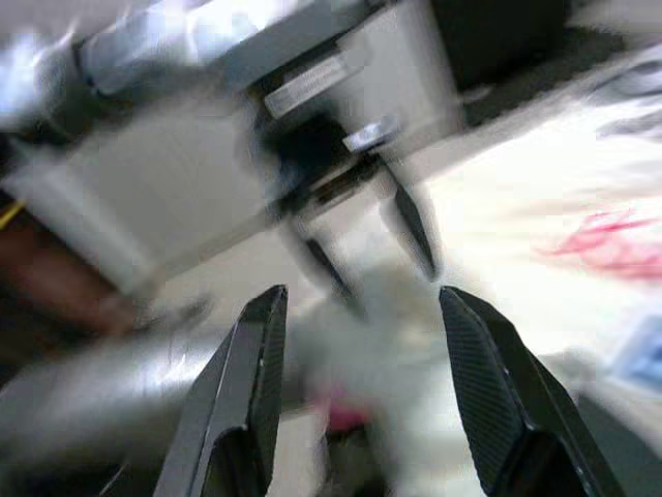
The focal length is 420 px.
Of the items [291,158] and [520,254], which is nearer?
[291,158]

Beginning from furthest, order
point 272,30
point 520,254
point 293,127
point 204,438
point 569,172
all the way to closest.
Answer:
1. point 569,172
2. point 520,254
3. point 293,127
4. point 272,30
5. point 204,438

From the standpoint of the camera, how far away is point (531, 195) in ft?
1.333

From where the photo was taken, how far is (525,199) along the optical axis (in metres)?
0.404

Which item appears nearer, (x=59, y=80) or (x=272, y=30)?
(x=272, y=30)

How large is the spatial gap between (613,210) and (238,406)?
13.80 inches

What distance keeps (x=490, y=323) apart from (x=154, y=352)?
0.876 ft

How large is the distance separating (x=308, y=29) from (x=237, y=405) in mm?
154

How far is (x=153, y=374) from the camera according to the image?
0.913 ft

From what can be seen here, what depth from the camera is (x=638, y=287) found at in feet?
0.885

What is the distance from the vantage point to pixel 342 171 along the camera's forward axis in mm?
228

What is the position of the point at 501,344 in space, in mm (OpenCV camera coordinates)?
(32, 19, 81)

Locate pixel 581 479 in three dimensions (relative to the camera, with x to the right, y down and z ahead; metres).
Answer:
(0.035, 0.034, 0.061)

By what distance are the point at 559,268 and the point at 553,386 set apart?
0.267 metres

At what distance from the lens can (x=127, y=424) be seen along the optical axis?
27.1 centimetres

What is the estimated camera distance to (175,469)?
63 mm

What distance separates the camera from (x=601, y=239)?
1.021 ft

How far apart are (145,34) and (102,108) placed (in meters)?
0.061

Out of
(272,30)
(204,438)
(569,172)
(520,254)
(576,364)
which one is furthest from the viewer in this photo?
(569,172)

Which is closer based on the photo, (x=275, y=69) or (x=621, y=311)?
(x=275, y=69)

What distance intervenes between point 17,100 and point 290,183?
19.0 centimetres

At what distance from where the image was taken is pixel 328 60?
0.182m

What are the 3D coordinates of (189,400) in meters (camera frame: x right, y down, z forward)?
(-0.026, 0.027, 0.074)
